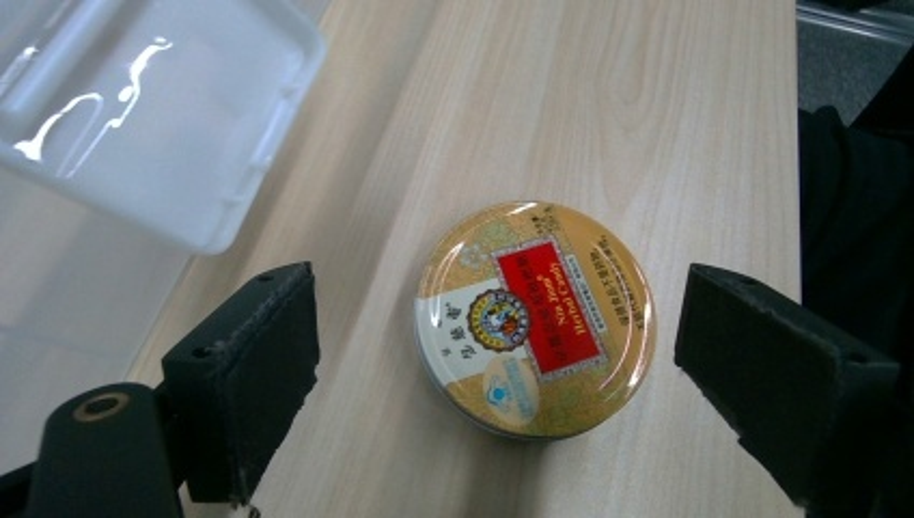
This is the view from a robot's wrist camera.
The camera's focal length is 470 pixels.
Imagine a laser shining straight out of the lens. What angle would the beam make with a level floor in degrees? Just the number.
69

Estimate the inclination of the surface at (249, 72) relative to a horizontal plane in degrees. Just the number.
48

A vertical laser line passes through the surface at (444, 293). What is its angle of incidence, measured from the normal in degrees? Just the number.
0

